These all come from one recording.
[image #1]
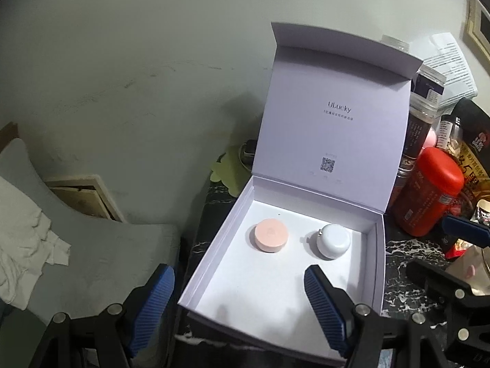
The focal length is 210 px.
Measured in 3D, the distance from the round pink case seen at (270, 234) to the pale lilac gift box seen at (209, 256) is 9.7 centimetres.
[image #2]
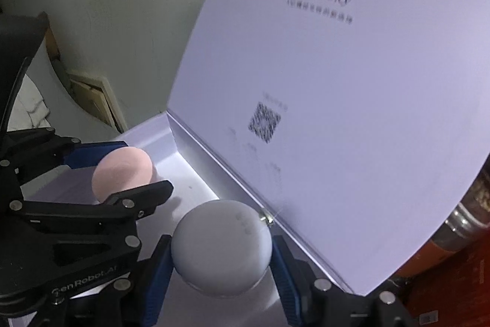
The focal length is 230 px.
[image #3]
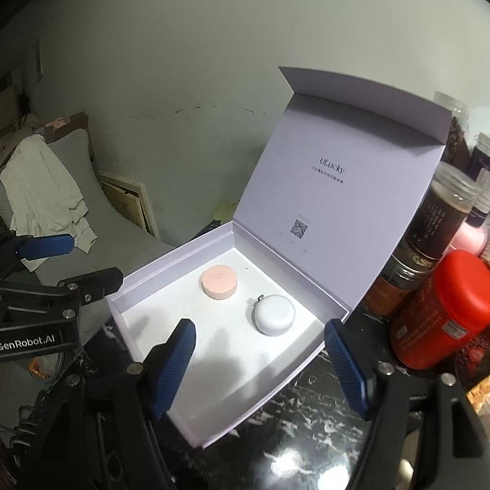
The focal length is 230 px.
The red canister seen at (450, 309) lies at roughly 17.6 centimetres from the camera.
